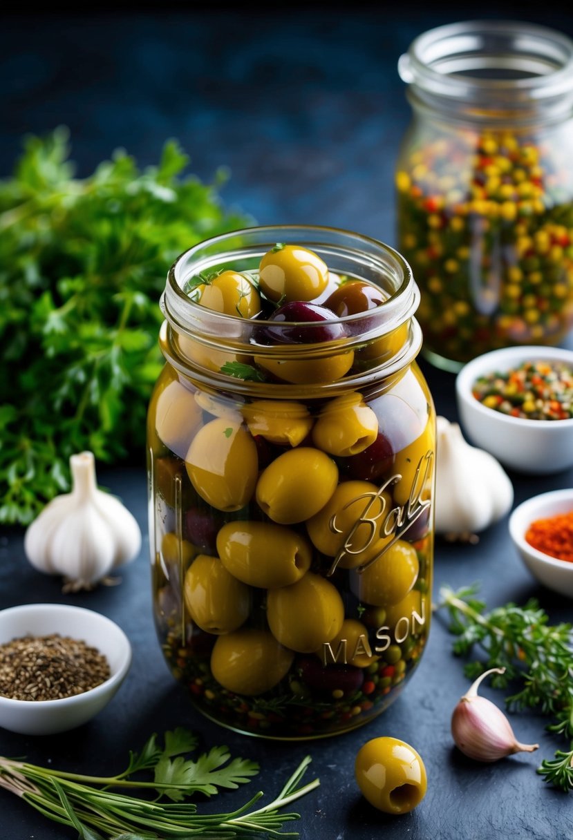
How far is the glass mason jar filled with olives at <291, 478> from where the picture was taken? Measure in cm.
Approx. 46 cm.
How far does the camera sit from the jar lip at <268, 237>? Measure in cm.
Approx. 52 cm.
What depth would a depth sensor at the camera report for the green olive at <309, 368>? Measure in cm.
Approx. 46 cm.
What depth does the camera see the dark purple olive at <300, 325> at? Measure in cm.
Approx. 46 cm.
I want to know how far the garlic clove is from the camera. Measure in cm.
Approx. 50 cm.
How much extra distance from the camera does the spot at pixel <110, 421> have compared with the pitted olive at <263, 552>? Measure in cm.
Approx. 17 cm.
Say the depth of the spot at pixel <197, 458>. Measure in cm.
Approx. 48 cm.
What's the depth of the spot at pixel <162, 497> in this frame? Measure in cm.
Approx. 50 cm.
